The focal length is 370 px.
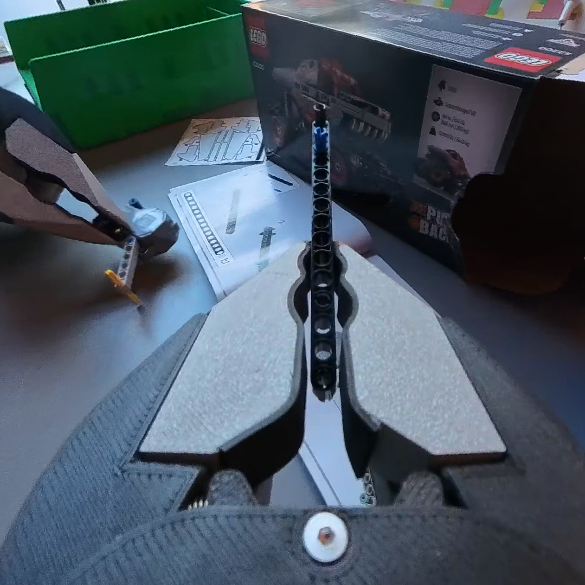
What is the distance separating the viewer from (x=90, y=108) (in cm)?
44.1

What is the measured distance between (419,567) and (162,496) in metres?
0.04

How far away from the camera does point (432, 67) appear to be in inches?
8.06

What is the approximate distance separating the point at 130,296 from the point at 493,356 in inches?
10.39

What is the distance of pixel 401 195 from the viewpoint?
278 millimetres

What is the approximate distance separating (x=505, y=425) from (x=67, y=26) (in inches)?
27.63

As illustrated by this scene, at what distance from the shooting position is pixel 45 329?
0.945 feet

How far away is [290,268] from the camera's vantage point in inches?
4.50

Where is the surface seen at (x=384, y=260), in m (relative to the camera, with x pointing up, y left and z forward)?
(0.026, -0.074, 0.288)

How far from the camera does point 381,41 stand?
0.737 ft

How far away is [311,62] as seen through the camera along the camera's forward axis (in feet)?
0.92

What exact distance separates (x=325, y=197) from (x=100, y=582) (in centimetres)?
11.7

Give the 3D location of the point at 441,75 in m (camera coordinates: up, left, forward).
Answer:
(0.125, -0.087, 0.204)

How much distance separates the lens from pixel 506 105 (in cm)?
18.3

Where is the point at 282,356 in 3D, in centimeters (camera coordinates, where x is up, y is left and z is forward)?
(-1.4, 0.2, 8.5)

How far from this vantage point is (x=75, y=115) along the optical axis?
1.442 ft
